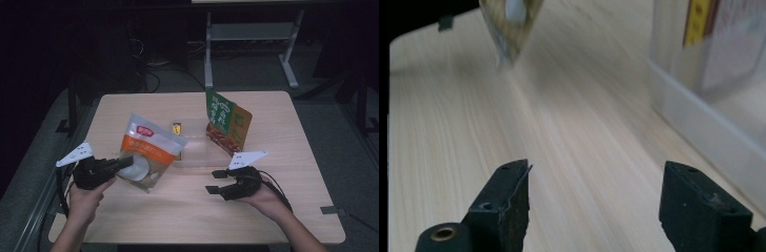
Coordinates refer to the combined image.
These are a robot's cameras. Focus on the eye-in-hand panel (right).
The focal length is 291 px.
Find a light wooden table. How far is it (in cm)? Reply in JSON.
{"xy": [578, 127], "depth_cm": 25.0}
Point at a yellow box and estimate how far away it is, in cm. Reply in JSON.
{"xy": [699, 20], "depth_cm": 18.9}
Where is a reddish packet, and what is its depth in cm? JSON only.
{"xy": [739, 32], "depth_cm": 19.9}
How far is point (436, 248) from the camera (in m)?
0.062
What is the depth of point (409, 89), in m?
0.336
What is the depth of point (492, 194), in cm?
7.8
